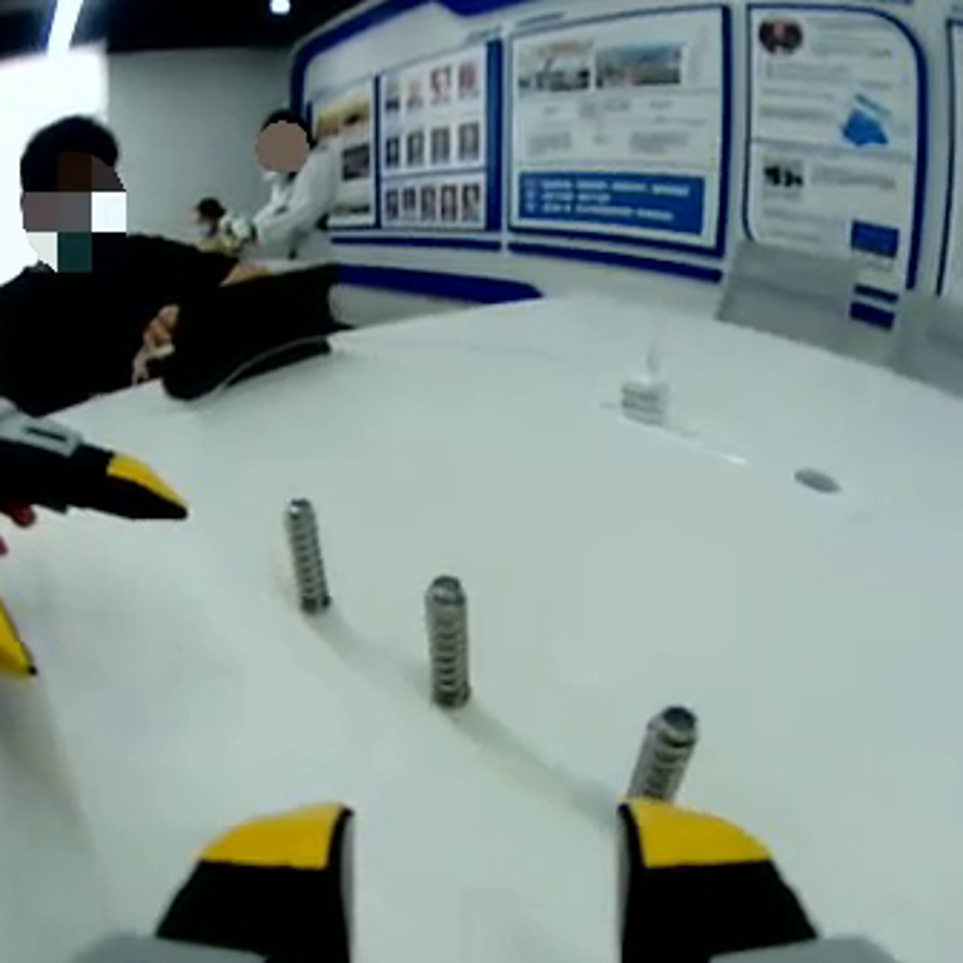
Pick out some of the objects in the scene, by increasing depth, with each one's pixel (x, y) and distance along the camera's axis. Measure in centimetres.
silver metal bolt: [672, 738], 15.5 cm
silver metal bolt: [445, 597], 21.5 cm
silver metal bolt: [302, 523], 26.8 cm
small white object: [643, 399], 50.5 cm
black bag: [250, 328], 64.3 cm
grey chair: [798, 296], 167.3 cm

